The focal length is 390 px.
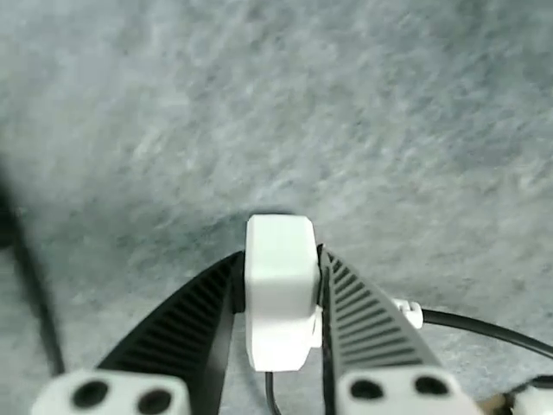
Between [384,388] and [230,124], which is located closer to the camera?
[384,388]

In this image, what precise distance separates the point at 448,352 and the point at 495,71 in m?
0.13

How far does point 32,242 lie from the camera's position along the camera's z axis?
126mm

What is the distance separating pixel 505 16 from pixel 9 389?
0.22 m

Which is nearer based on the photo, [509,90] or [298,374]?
[509,90]

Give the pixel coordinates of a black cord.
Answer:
[484,328]

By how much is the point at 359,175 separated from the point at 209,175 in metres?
0.05

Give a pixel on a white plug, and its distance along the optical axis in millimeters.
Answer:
[279,293], 116 millimeters

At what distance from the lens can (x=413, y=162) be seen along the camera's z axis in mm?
123

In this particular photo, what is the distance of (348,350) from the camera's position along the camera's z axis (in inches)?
3.33

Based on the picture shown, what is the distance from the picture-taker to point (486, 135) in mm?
121

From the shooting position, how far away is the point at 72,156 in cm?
11.2

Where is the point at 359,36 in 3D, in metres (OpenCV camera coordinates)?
(0.021, -0.045, 0.101)

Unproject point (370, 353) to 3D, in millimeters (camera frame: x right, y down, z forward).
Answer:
(20, 31, 83)

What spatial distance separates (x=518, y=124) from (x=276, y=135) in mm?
74

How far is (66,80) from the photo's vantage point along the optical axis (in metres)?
0.10

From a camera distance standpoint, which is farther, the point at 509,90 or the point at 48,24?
the point at 509,90

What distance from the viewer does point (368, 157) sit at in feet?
0.40

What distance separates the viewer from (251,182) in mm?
121
